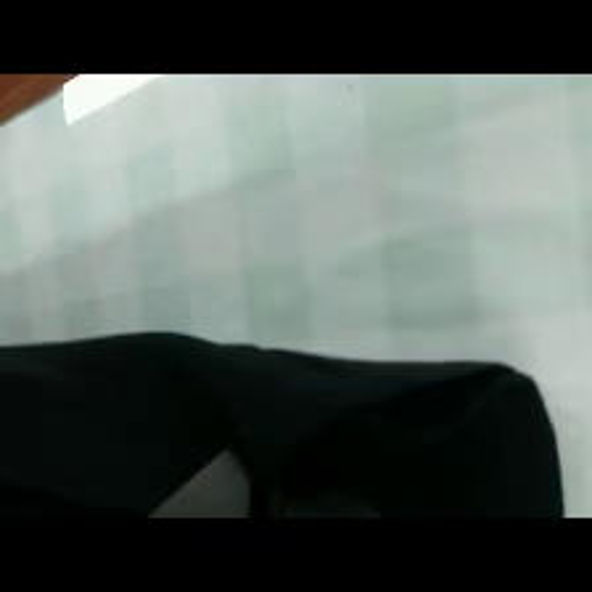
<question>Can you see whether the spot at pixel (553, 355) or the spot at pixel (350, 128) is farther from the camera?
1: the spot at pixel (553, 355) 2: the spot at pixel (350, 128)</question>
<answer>2</answer>
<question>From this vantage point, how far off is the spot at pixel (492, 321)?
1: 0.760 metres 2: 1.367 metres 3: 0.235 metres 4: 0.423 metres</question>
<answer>3</answer>
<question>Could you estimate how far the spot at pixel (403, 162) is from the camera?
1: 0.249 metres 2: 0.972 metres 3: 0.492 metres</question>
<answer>1</answer>
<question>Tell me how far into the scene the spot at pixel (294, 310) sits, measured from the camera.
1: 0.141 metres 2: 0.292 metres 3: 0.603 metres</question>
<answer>2</answer>
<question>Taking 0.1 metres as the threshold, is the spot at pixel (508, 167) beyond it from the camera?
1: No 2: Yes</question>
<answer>2</answer>
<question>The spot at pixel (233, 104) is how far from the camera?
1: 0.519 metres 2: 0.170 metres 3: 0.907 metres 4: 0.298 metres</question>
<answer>4</answer>
